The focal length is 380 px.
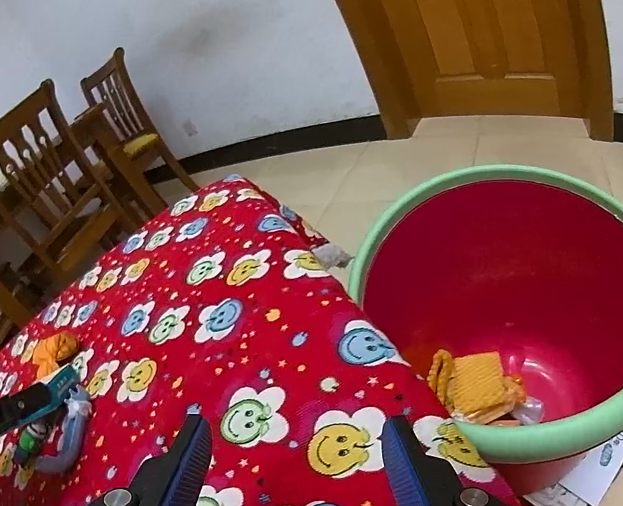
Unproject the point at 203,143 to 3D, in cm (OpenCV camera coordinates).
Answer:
(-62.0, -66.3, 215.5)

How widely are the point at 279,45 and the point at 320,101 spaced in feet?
1.08

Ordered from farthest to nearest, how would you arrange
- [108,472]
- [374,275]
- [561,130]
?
1. [561,130]
2. [374,275]
3. [108,472]

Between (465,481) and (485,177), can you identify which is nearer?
(465,481)

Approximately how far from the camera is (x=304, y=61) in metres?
1.56

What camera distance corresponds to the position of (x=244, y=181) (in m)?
0.44

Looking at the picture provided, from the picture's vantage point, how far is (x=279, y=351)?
0.683 feet

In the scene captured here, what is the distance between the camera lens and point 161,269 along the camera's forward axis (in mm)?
349

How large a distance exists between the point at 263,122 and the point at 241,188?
5.268 feet

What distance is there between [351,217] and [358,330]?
1.14 meters

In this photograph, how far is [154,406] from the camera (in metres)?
0.21

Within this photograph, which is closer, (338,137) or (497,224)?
(497,224)

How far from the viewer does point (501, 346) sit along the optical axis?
15.94 inches

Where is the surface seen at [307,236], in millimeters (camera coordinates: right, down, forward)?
(-6, -24, 542)

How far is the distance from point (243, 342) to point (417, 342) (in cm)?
20.5

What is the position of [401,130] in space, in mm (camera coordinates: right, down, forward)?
(392, -550, 1611)

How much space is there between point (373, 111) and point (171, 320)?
5.095 feet

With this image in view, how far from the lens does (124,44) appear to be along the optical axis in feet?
5.82

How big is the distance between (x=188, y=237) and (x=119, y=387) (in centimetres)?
17.5

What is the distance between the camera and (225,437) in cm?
17.8

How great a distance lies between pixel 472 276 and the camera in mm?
360

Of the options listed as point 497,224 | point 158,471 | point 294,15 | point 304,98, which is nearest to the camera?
point 158,471

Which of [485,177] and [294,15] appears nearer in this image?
[485,177]
